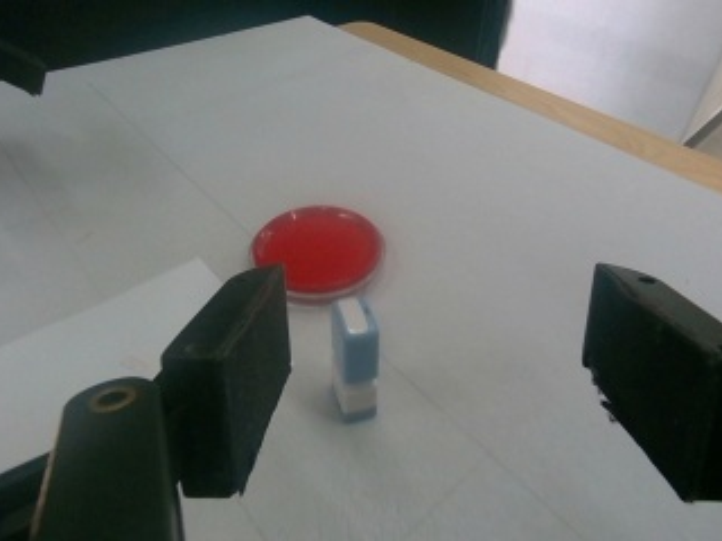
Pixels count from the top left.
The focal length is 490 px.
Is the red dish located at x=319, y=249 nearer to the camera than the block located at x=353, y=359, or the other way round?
block

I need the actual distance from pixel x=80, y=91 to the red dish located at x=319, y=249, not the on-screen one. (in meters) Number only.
0.340

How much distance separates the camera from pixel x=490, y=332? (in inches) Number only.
10.3

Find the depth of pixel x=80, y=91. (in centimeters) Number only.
47.8

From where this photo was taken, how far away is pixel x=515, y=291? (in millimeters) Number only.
284

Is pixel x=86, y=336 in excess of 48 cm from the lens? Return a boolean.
False

